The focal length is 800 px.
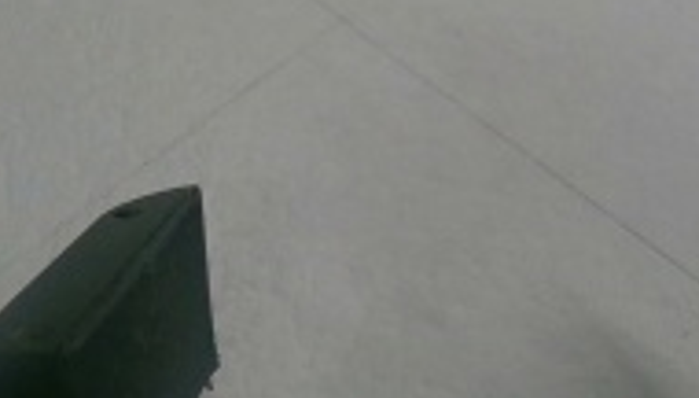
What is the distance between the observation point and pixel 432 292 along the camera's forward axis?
0.13 meters

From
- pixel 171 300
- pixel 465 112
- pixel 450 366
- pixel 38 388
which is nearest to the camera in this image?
pixel 38 388

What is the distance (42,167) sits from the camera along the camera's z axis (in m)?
0.15

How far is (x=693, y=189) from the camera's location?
0.459 feet

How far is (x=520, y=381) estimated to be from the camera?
123mm

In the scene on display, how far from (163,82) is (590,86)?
83mm

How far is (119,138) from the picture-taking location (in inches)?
5.93

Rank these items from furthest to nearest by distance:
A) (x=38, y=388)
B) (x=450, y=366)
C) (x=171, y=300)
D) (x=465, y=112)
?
1. (x=465, y=112)
2. (x=450, y=366)
3. (x=171, y=300)
4. (x=38, y=388)

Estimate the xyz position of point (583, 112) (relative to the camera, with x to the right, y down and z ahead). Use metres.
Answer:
(0.045, -0.017, 0.150)

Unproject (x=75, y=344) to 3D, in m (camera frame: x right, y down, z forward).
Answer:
(-0.022, 0.012, 0.066)

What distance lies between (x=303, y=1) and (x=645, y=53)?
71mm

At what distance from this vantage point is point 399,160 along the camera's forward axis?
14.5cm

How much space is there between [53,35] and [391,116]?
0.231ft

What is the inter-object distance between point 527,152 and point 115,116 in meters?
0.08

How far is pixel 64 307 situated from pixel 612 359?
8.6cm

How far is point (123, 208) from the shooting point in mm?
92

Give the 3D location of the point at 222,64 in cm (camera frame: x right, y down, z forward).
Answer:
(-2.4, -2.6, 15.9)

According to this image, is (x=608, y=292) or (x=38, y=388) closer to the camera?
(x=38, y=388)

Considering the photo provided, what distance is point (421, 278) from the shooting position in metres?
0.13

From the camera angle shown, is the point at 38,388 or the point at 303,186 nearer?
the point at 38,388

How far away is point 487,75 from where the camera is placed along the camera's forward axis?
6.10 inches

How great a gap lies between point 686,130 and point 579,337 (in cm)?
4.9

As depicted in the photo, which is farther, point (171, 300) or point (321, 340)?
point (321, 340)
